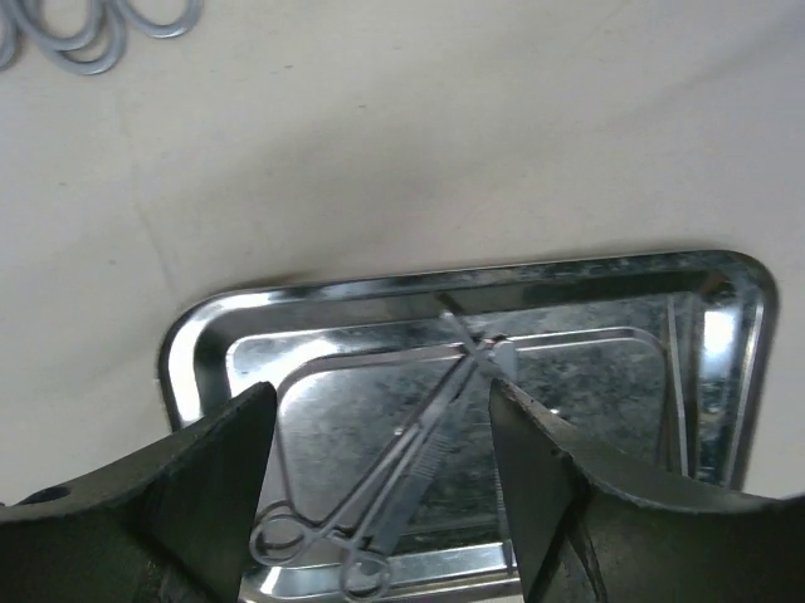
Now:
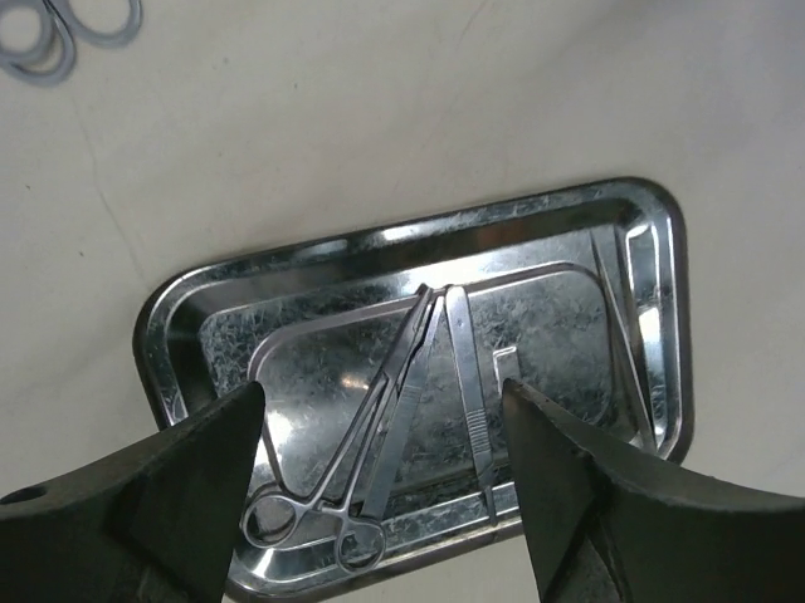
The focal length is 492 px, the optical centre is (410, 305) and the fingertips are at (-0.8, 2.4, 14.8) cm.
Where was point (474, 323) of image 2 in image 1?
[519, 380]
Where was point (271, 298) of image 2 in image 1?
[306, 329]
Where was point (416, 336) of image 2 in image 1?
[455, 387]
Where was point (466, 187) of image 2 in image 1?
[536, 239]
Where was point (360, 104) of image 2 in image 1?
[432, 132]
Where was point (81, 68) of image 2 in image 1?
[129, 59]
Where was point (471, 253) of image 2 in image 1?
[530, 307]
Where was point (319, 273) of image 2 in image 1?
[361, 310]
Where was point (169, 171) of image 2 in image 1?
[211, 184]
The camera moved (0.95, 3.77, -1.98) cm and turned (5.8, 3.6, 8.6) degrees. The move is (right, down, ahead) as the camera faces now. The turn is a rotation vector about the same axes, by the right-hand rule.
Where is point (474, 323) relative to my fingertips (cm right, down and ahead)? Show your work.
Same point in image 1: (519, 380)
Lens distortion: small
With the camera's turn undone = (519, 380) rotated by (-5.8, -3.6, -8.6) degrees = (503, 415)
Parallax in y = 415 − 323 = 92 px
Pixels from centre = 415 − 305 = 110 px
Depth = (focal length × move down − pixels from centre × move ahead) ÷ parallax = (492 × 3.77 − 110 × (-1.98)) ÷ 92 = (1854.84 − (-217.8)) ÷ 92 = 2072.64 ÷ 92 = 22.5 cm
Right of the camera = (x − centre x) × depth ÷ focal length = (474 − 410) × 22.5 ÷ 492 = 2.9 cm
Down from the camera = (y − centre y) × depth ÷ focal length = (323 − 305) × 22.5 ÷ 492 = 0.8 cm
From the fingertips = (right, down, depth) − fingertips = (2.9, 0.8, 22.5) − (-0.8, 2.4, 14.8) = (3.7, -1.6, 7.7) cm
Between the fingers? no
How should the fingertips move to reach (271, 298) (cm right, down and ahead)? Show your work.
Same point in image 1: (306, 329)
Lens distortion: small
With the camera's turn undone = (306, 329) rotated by (-5.8, -3.6, -8.6) degrees = (281, 398)
Parallax in y = 398 − 298 = 100 px
Pixels from centre = 398 − 305 = 93 px
Depth = (focal length × move down − pixels from centre × move ahead) ÷ parallax = (492 × 3.77 − 93 × (-1.98)) ÷ 100 = (1854.84 − (-184.14)) ÷ 100 = 2038.98 ÷ 100 = 20.4 cm
Right of the camera = (x − centre x) × depth ÷ focal length = (271 − 410) × 20.4 ÷ 492 = -5.8 cm
Down from the camera = (y − centre y) × depth ÷ focal length = (298 − 305) × 20.4 ÷ 492 = -0.3 cm
From the fingertips = (right, down, depth) − fingertips = (-5.8, -0.3, 20.4) − (-0.8, 2.4, 14.8) = (-5.0, -2.7, 5.6) cm
Between the fingers? no
